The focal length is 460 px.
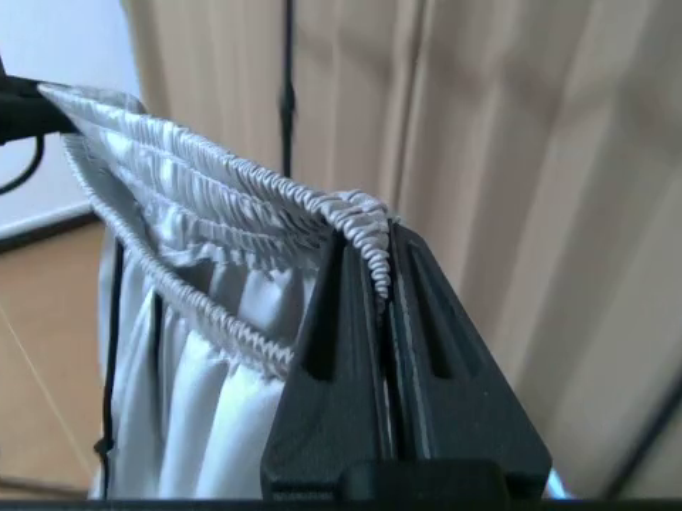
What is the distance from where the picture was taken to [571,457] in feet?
3.387

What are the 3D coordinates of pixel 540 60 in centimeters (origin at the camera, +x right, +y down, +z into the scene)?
(30.0, -29.3, 68.8)

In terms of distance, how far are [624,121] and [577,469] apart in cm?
77.5

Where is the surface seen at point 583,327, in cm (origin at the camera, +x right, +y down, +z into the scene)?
(45.6, 13.5, 86.4)

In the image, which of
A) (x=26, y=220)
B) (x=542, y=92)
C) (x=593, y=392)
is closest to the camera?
(x=542, y=92)

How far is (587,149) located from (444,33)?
0.995 ft

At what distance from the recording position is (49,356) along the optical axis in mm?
1277

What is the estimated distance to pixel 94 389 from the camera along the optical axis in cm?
122.9

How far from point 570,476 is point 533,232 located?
23.79 inches

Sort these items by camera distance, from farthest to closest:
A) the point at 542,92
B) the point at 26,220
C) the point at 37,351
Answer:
1. the point at 26,220
2. the point at 37,351
3. the point at 542,92

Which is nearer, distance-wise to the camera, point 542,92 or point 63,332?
point 542,92

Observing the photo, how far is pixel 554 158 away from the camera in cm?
77.3

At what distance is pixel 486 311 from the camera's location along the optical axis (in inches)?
38.87

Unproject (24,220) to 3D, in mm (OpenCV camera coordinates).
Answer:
(-1217, -134, 1773)

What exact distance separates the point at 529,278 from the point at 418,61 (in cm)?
46.3

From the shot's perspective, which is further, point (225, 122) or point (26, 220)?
point (26, 220)

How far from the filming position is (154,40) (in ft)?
4.394

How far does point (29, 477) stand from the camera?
99.8cm

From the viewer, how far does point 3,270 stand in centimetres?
157.1

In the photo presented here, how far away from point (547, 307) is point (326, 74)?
0.649 meters

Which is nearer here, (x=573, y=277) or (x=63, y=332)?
(x=573, y=277)

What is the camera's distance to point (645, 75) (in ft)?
2.102

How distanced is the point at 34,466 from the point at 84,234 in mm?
973
